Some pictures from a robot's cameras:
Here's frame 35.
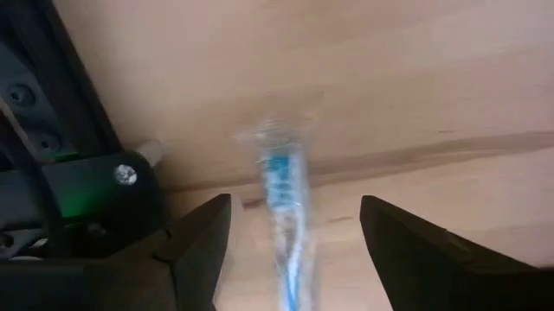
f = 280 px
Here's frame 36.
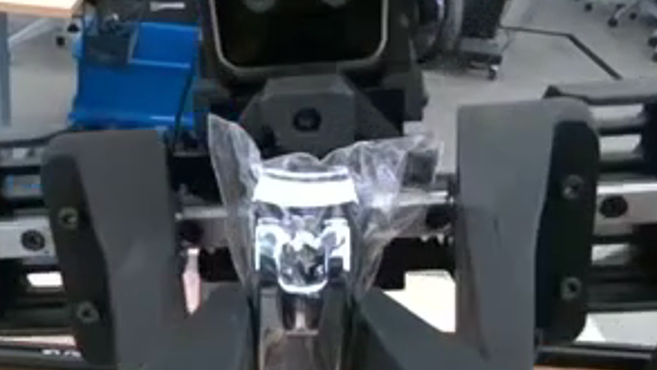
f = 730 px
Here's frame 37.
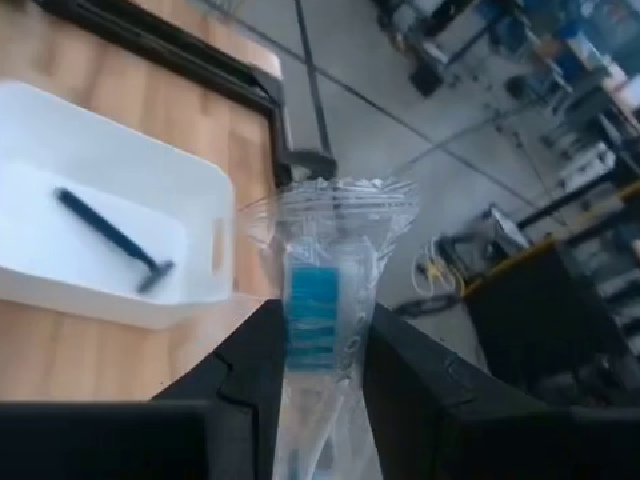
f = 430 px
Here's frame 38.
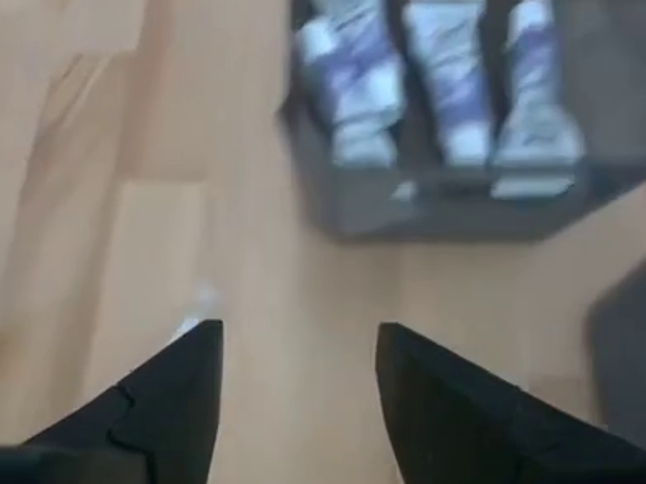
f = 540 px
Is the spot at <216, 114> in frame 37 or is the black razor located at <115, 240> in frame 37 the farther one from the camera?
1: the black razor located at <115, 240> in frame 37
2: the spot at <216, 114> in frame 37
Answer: 2: the spot at <216, 114> in frame 37
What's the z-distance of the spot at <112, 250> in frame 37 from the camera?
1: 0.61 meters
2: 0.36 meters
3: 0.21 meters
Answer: 2: 0.36 meters
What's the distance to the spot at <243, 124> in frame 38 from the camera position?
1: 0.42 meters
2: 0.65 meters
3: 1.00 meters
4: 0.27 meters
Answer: 4: 0.27 meters
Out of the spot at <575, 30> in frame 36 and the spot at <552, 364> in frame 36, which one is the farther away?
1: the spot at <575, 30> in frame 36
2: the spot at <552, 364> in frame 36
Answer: 1: the spot at <575, 30> in frame 36
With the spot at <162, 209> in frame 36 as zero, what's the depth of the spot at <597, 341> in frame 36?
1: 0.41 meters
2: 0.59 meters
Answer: 2: 0.59 meters
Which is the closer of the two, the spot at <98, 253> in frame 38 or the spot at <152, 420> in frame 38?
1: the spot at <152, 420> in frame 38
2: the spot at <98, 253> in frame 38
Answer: 1: the spot at <152, 420> in frame 38
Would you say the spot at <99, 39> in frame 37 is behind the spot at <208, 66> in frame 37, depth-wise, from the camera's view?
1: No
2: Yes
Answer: 1: No
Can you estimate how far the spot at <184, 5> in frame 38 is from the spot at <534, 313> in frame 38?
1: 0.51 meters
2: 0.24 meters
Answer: 2: 0.24 meters
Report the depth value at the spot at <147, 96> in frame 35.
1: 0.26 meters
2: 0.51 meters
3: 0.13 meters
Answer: 3: 0.13 meters
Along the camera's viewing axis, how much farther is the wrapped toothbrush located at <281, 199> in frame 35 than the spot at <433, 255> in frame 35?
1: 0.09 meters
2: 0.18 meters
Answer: 1: 0.09 meters
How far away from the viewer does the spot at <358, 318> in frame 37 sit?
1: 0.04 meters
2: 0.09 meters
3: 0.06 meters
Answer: 2: 0.09 meters
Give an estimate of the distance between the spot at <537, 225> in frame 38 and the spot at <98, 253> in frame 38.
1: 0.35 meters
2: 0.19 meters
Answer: 2: 0.19 meters
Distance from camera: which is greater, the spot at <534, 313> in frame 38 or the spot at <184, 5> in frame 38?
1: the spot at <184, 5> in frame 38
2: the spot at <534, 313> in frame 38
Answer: 1: the spot at <184, 5> in frame 38
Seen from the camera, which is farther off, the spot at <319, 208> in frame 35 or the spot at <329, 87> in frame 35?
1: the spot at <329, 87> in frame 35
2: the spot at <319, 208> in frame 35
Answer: 2: the spot at <319, 208> in frame 35
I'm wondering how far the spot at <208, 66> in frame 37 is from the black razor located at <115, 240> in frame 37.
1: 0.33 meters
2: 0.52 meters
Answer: 1: 0.33 meters
